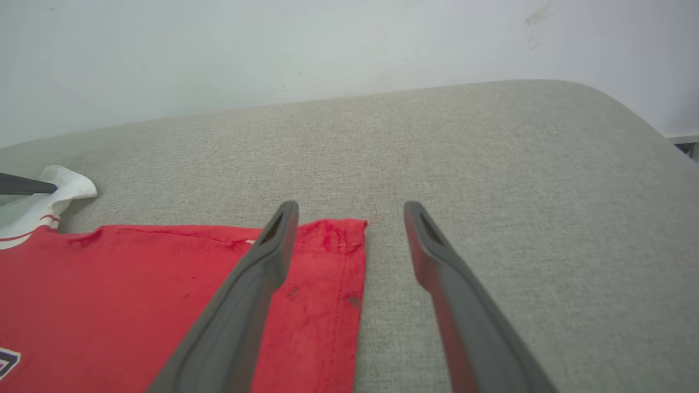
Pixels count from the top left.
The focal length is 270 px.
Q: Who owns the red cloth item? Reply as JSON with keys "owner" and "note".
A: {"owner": null, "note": "can't tell the owner from a photo"}
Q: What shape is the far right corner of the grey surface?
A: It's rounded, curving smoothly rather than coming to a sharp point.
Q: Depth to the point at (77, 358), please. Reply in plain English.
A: The point at (77, 358) appears at a camera distance of 15.2 centimeters.
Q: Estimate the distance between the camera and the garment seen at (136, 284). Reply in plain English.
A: In this image, the depth of the garment seen at (136, 284) is roughly 18.3 centimeters.
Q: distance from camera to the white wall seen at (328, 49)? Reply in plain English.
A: From where the picture was taken, the white wall seen at (328, 49) is about 49.6 centimeters away.
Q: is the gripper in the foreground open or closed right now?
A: Open, fingers apart
